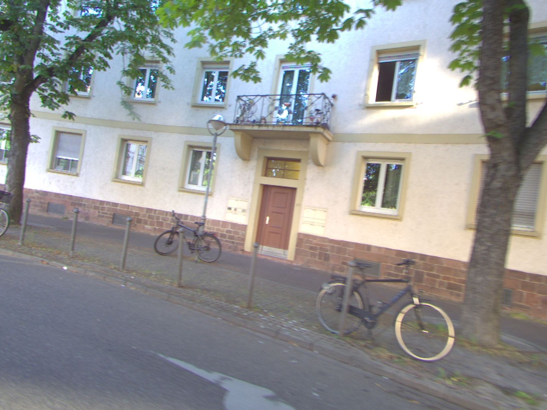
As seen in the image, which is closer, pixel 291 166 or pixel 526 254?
pixel 526 254

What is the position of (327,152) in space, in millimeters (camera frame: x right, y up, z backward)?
(1632, 1533, -10275)

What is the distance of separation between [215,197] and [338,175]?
4.39m

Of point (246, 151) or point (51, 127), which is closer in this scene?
point (246, 151)

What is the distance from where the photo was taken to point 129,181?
42.6 ft

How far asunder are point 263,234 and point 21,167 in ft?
24.5

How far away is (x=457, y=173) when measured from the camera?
837 centimetres

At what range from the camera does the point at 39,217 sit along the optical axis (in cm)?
1329

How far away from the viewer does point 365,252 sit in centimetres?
931

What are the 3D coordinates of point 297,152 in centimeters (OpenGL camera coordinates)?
(77, 159, -1071)

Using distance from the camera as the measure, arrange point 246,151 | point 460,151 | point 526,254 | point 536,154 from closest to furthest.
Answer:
point 536,154 → point 526,254 → point 460,151 → point 246,151

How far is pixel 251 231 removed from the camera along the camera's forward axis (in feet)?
36.7

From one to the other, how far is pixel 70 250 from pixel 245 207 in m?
5.16

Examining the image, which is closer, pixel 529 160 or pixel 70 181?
pixel 529 160

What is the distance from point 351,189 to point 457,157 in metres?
2.81

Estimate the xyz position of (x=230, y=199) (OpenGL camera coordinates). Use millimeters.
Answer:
(-1474, 192, -11609)

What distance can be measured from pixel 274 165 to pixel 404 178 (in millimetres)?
4658

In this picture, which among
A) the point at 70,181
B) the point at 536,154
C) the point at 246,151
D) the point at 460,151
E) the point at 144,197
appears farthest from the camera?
the point at 70,181

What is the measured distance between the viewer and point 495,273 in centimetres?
476

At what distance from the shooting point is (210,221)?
11.8 meters

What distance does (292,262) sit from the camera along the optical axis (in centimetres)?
1038

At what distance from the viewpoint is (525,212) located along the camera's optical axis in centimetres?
754

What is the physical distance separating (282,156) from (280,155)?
2.8 inches
